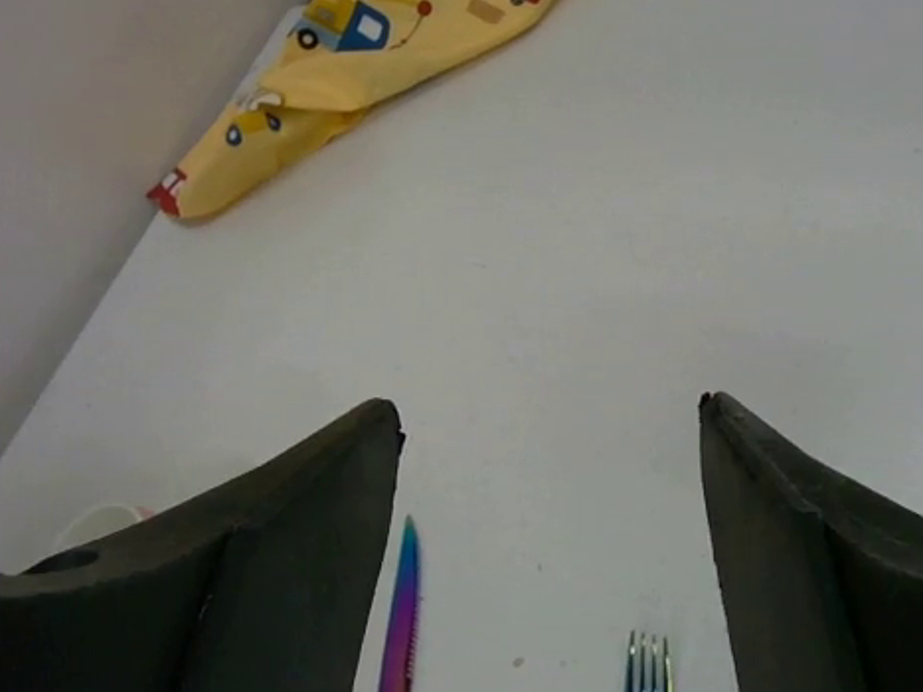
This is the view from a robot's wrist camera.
the fork horizontal side vs hand = right
end effector approach offset of the fork (centimetres) = 2
